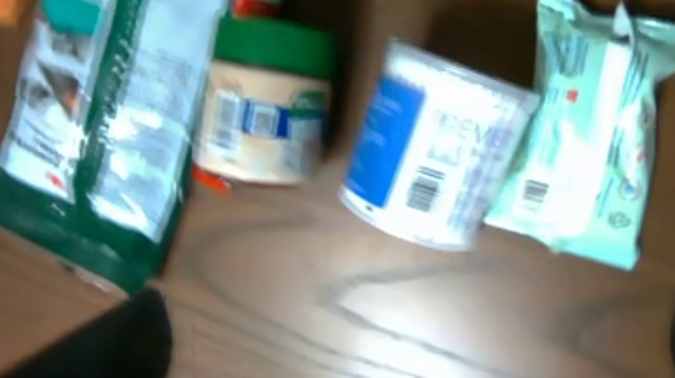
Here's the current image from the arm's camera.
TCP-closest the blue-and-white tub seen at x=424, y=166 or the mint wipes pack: the blue-and-white tub
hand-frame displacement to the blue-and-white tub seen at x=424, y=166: right 0.6 cm / down 4.9 cm / forward 15.1 cm
